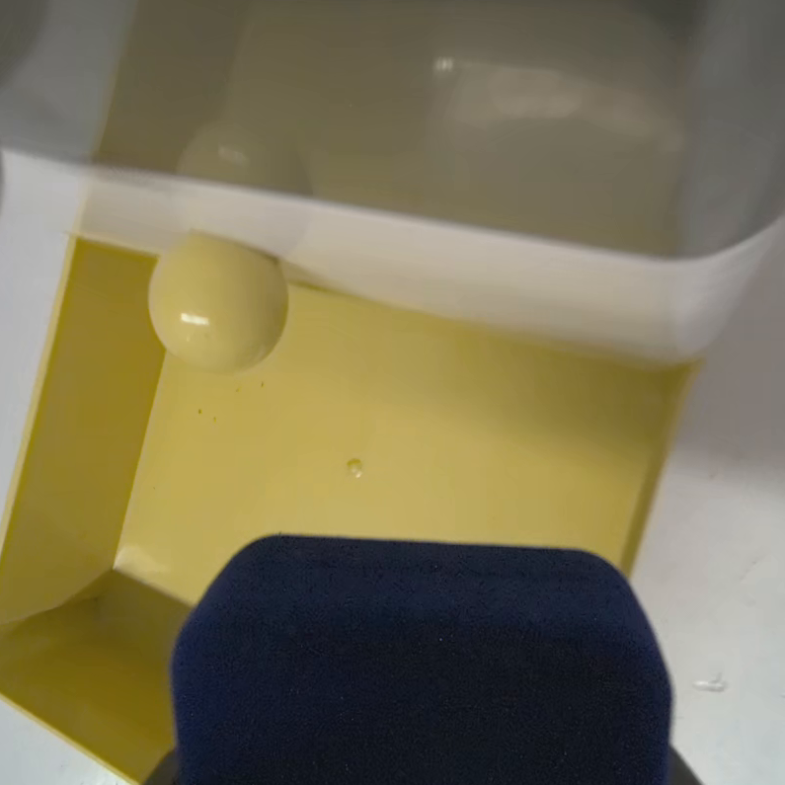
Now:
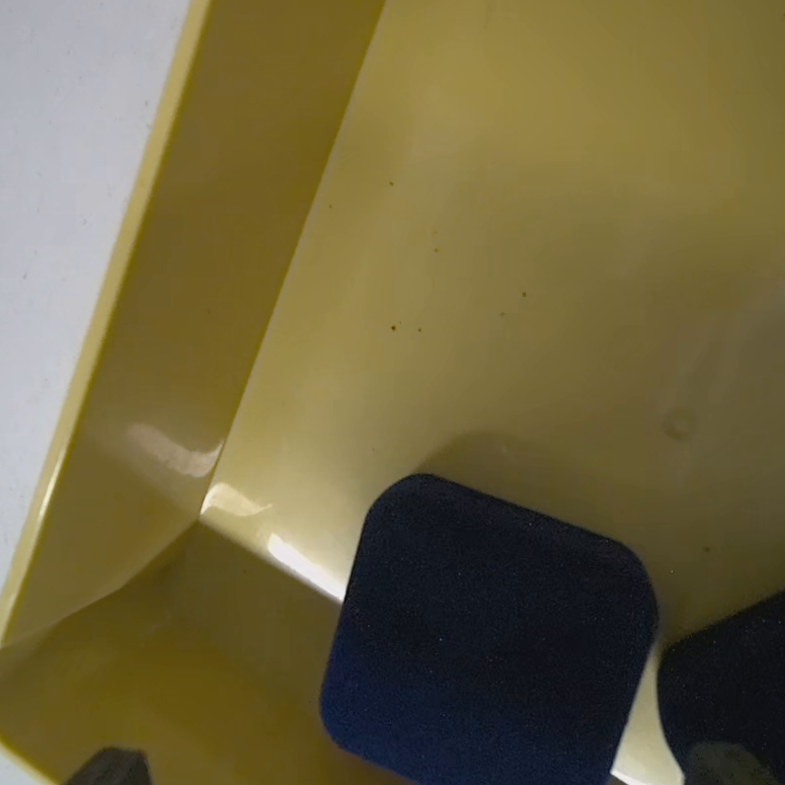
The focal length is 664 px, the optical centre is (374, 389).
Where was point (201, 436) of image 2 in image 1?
[107, 520]
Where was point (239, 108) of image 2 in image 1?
[91, 334]
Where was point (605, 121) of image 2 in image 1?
[296, 307]
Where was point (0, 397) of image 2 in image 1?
out of view
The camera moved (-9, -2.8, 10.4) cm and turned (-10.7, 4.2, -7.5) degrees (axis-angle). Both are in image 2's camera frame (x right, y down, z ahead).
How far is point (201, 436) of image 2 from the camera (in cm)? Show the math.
Match in image 1: (107, 520)
Lens distortion: small
Corrected for the turn = (107, 520) rotated by (10.7, -4.2, 7.5) degrees = (46, 357)
Disparity in x = 46 - 201 = -155 px
Pixels from centre = 46 - 374 = -328 px
Depth = (focal length × move right - pixels from centre × move ahead) / disparity = (664 × (-9) - (-328) × 10.4) / (-155) = (-5976 - (-3411.2)) / (-155) = -2564.8 / (-155) = 16.5 cm
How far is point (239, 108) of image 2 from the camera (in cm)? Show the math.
Match in image 1: (91, 334)
Lens distortion: small, but non-square pixels can throw off triangulation
Depth by eye ≈ 12.0 cm
